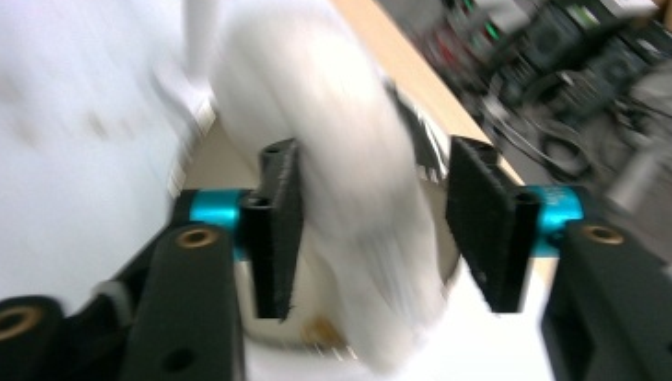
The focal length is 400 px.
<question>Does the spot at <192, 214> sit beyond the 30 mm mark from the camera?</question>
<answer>Yes.</answer>
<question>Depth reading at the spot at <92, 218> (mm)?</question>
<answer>220 mm.</answer>
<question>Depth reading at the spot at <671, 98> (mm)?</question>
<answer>1809 mm.</answer>
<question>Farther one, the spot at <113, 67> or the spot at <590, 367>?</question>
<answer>The spot at <113, 67>.</answer>
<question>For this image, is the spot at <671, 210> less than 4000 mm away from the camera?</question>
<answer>Yes.</answer>
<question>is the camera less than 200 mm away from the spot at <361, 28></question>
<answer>No.</answer>
